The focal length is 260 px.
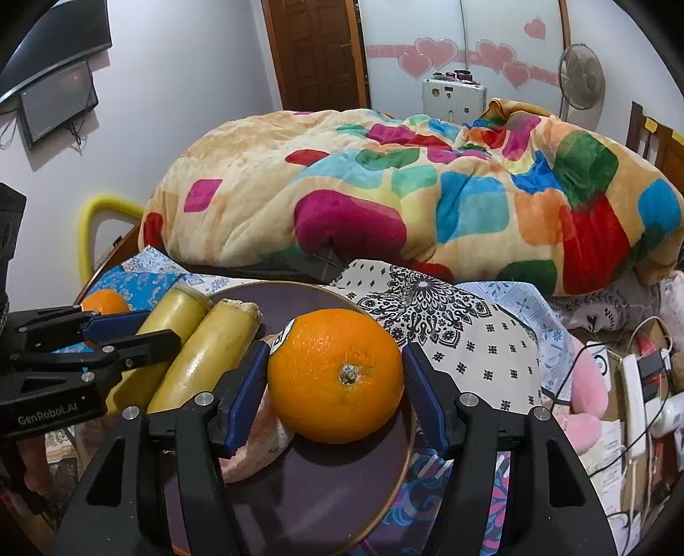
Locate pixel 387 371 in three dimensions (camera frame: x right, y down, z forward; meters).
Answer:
(0.021, 0.035, 0.101)

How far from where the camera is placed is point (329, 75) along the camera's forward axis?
1860 mm

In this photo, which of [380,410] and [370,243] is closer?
[380,410]

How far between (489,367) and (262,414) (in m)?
0.132

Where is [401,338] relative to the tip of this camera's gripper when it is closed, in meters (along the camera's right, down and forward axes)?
(0.041, -0.002, 0.031)

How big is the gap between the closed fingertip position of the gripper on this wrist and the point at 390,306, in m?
0.068

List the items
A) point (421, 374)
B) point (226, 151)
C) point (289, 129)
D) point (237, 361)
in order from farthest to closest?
point (289, 129) → point (226, 151) → point (237, 361) → point (421, 374)

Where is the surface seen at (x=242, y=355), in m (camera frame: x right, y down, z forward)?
(-0.057, 0.044, 0.152)

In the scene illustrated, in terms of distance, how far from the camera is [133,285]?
0.259m

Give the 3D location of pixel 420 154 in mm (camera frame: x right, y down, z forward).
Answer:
(169, -255, 460)

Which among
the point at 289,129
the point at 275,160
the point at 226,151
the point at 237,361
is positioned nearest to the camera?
the point at 237,361

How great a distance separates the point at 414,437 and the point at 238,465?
0.085m

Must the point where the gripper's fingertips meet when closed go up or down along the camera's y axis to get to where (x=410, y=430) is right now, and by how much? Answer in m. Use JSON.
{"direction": "down", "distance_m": 0.032}

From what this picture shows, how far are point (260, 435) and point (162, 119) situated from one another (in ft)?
5.634

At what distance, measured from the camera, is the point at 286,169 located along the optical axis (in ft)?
1.481

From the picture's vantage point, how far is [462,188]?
36.8cm

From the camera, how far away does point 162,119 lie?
42.50 inches

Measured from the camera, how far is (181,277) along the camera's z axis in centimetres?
25.9

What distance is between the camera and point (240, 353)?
15.0cm

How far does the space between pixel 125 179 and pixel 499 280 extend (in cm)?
154.2

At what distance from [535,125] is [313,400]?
69.3cm

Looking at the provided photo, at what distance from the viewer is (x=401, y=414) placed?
114mm

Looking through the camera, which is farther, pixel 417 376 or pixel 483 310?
pixel 483 310

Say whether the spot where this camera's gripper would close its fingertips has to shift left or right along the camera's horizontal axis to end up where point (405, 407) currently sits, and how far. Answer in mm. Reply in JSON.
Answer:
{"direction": "right", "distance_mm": 34}

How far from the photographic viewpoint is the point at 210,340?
0.464 ft

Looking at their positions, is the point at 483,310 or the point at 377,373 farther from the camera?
the point at 483,310
